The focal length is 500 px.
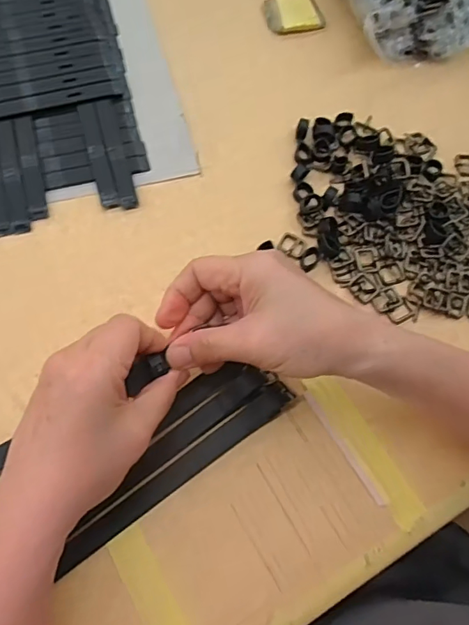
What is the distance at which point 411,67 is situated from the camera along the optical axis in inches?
20.14

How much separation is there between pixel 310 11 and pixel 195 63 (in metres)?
0.138

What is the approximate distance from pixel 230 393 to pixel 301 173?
0.203 meters

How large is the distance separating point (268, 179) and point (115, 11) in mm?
243

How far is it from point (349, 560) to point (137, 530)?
0.144 meters

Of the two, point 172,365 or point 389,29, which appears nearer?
point 172,365

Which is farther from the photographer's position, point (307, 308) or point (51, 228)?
point (51, 228)

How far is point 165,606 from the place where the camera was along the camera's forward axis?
1.064ft

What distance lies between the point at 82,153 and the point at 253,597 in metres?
0.363

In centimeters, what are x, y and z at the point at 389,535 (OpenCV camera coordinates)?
(10.5, 15.1, 35.5)

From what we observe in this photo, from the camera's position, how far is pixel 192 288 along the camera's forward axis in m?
0.327

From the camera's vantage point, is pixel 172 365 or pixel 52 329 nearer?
pixel 172 365

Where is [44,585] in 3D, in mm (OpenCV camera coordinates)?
(-99, 141, 259)

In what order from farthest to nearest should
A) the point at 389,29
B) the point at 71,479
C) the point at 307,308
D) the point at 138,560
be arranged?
the point at 389,29 > the point at 138,560 > the point at 307,308 > the point at 71,479

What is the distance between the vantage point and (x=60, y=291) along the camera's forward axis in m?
0.383

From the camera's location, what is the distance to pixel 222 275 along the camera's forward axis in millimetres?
315

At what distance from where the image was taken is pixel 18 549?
9.76 inches

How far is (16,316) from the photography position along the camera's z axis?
372 mm

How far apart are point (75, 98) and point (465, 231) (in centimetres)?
36.5

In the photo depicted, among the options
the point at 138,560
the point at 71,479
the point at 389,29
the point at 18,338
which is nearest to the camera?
the point at 71,479

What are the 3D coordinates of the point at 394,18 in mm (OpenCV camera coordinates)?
(150, -277, 462)

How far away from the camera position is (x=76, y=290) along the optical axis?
385 millimetres

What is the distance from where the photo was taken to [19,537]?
249 mm
